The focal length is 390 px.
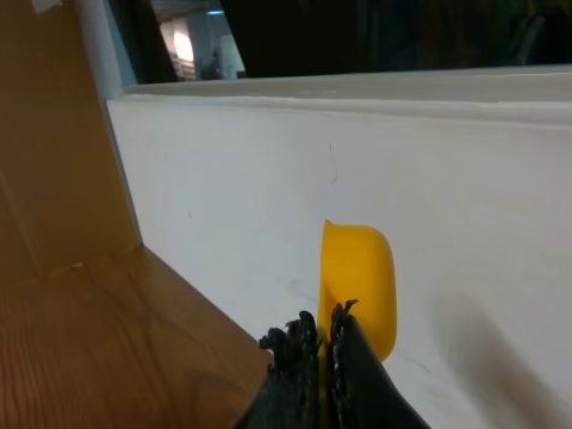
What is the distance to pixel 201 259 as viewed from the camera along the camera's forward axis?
68.2cm

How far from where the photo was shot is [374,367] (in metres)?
0.07

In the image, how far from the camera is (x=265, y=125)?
413 mm

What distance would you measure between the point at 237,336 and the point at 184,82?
0.42 meters

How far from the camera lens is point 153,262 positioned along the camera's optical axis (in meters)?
0.89

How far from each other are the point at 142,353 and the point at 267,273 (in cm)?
25.7

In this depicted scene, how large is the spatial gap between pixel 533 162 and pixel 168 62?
2.028 ft

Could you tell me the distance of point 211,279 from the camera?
26.53 inches

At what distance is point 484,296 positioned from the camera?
0.26 metres

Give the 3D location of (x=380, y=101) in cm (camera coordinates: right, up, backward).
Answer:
(7.3, 8.6, -29.0)

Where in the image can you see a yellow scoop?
[359,286]

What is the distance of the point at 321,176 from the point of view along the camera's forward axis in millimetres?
363

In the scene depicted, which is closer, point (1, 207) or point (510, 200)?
point (510, 200)

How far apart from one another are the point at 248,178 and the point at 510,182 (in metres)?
0.31

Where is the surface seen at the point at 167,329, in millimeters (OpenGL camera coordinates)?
(-194, -190, -653)

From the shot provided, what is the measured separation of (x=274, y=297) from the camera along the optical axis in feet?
1.66

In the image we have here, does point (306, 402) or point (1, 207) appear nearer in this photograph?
point (306, 402)

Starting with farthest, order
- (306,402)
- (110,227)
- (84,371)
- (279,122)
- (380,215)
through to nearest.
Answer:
(110,227) > (84,371) > (279,122) > (380,215) > (306,402)
